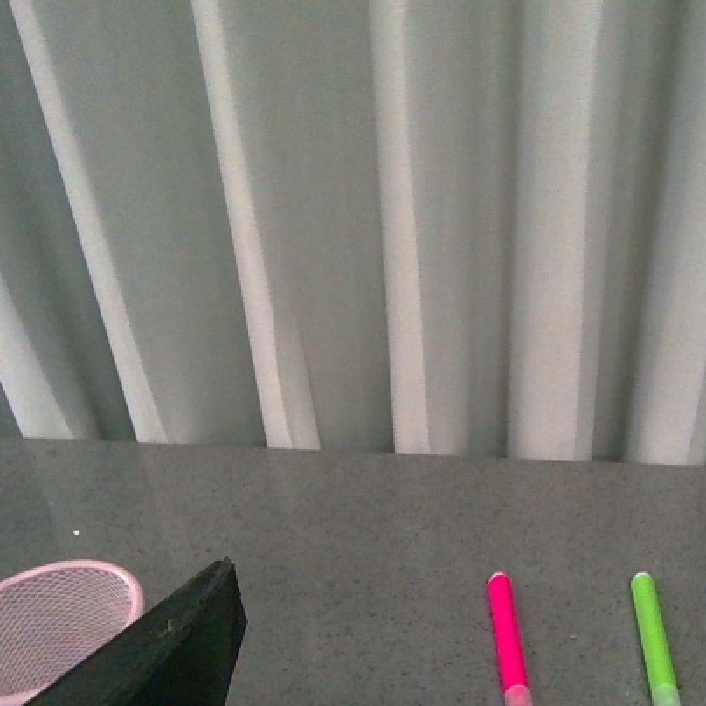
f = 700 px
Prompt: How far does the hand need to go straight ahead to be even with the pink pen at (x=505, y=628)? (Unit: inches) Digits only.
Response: 9.6

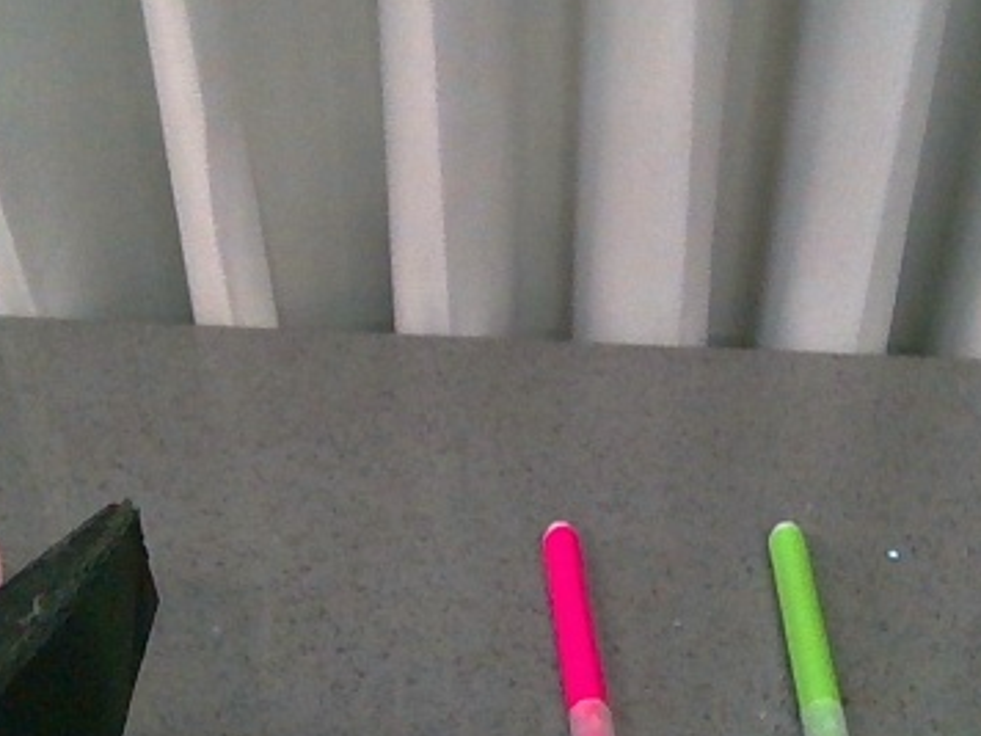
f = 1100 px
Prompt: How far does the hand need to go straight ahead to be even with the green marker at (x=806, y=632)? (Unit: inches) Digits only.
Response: 9.1

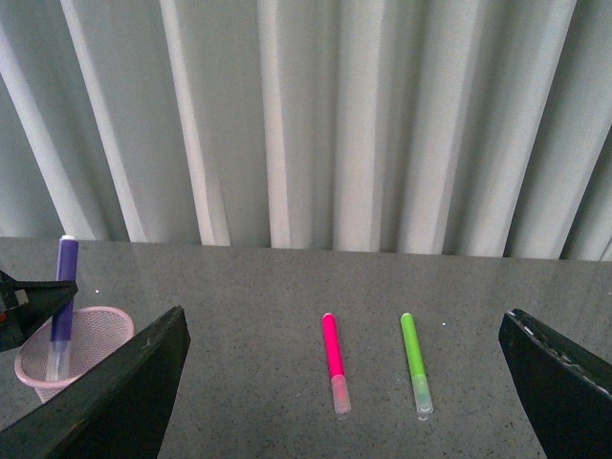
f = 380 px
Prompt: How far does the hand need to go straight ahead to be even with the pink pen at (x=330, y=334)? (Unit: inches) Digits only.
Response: 10.2

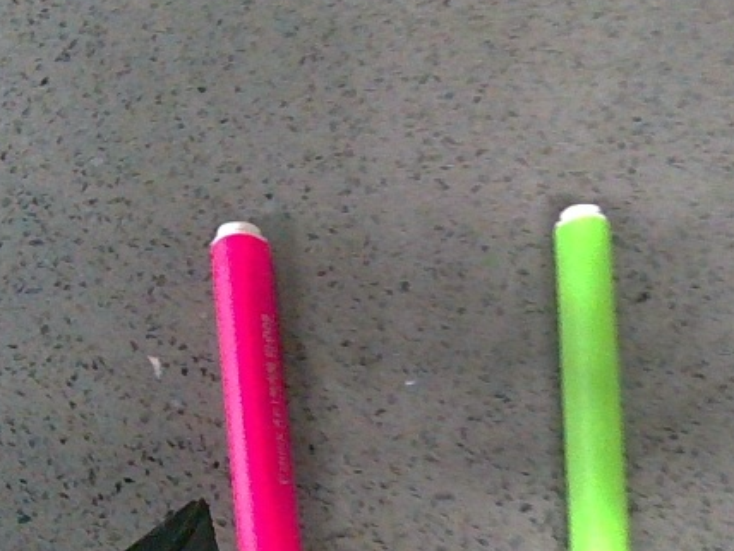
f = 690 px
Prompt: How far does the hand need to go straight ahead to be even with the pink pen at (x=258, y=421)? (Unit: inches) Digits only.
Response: 2.7

